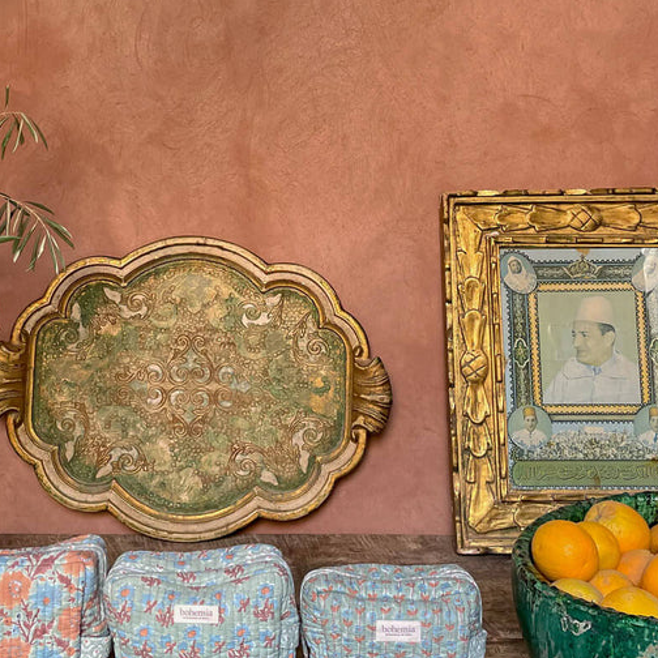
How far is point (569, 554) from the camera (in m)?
1.081
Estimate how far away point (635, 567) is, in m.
1.092
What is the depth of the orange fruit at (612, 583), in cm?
105.1
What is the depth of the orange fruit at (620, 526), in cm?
116.1
